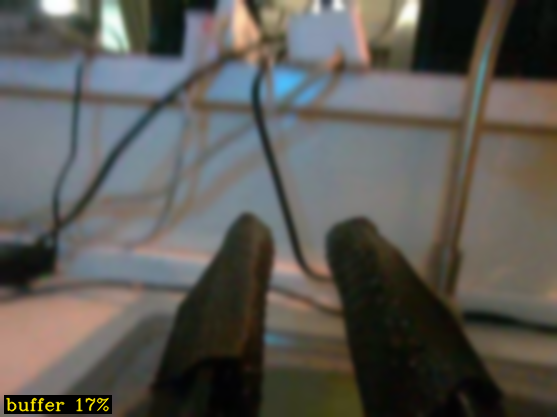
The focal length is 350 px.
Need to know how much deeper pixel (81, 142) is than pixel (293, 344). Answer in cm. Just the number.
5.6
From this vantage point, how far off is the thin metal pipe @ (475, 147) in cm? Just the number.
29.0
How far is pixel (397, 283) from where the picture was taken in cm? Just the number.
6.9
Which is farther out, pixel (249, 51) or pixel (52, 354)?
pixel (249, 51)
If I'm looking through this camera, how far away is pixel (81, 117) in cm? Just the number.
35.8
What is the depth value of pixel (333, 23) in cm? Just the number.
30.3
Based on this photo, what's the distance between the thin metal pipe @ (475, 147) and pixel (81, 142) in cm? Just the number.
37.5
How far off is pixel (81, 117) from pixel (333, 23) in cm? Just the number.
26.4
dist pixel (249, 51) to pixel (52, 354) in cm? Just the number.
31.5
